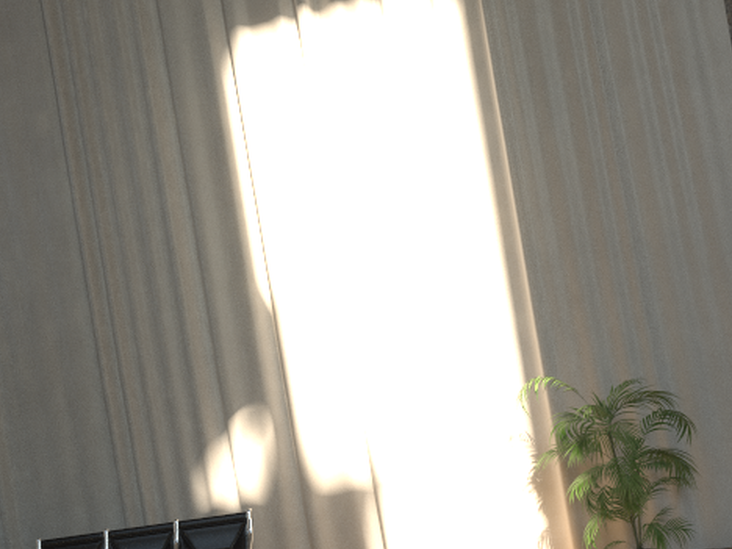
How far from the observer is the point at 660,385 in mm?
9590

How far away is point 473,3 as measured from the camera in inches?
401

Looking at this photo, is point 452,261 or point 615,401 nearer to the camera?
point 615,401

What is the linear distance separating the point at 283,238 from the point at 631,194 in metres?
2.62

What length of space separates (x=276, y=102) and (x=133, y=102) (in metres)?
1.21

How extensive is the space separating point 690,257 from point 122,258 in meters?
4.40

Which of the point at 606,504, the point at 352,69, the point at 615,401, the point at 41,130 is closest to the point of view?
the point at 615,401

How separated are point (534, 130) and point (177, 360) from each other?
328cm

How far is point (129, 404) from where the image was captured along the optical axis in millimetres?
10890

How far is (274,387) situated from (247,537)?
133 centimetres

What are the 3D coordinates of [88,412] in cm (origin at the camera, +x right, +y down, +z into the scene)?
(-226, 112, 1106)

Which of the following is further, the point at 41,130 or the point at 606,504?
the point at 41,130

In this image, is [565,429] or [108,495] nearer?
[565,429]

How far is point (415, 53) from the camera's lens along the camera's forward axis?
10.3 m

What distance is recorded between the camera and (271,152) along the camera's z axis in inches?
418

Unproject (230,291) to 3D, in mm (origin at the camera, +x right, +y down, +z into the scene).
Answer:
(-1053, 138, 10697)

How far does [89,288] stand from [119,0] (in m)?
2.28

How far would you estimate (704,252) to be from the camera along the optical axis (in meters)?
9.56

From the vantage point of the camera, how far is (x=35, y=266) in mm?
11255

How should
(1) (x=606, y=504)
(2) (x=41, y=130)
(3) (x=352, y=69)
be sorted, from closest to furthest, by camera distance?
(1) (x=606, y=504) < (3) (x=352, y=69) < (2) (x=41, y=130)

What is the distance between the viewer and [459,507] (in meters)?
10.1

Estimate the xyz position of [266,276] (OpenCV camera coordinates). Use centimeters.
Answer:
(-77, 2, 1067)

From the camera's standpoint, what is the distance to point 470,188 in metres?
10.1
